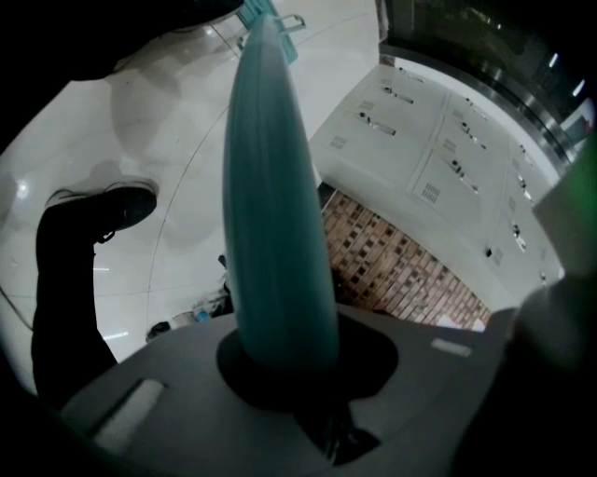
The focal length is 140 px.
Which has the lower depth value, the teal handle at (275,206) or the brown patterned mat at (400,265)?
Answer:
teal handle
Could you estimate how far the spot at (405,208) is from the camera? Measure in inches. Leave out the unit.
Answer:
19.7
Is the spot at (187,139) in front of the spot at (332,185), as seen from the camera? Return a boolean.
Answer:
True
